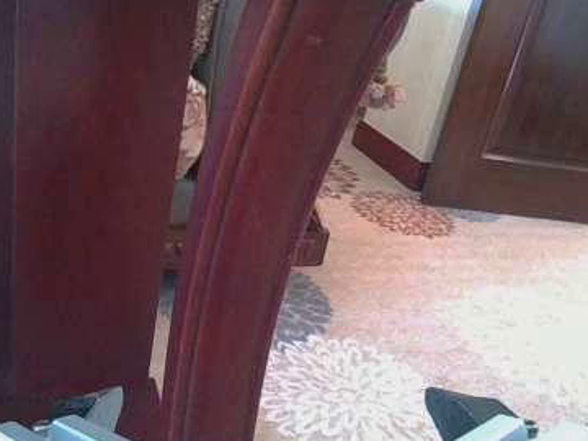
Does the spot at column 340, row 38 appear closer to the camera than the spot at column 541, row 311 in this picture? yes
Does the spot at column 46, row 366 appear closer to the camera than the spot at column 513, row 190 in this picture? yes
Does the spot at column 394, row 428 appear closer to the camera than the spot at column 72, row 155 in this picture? no
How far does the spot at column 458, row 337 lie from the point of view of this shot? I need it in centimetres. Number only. 129.1
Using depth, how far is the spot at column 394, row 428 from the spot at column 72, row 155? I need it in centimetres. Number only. 64.4
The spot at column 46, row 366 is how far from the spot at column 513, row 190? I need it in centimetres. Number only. 157.9
